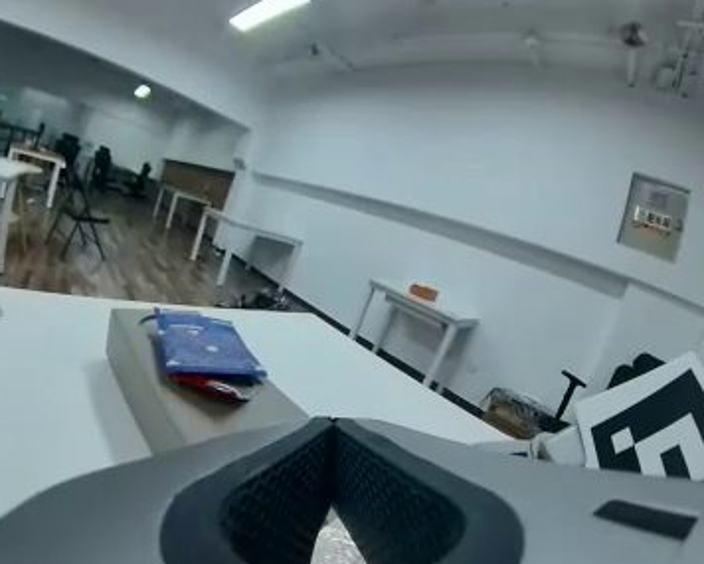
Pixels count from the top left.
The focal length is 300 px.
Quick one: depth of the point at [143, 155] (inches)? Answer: 185.6 in.
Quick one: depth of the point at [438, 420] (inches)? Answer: 19.0 in.
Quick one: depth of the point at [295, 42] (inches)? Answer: 126.5 in.
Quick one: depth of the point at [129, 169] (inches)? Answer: 182.9 in.
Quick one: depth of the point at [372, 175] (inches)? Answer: 120.6 in.
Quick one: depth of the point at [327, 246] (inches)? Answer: 135.1 in.
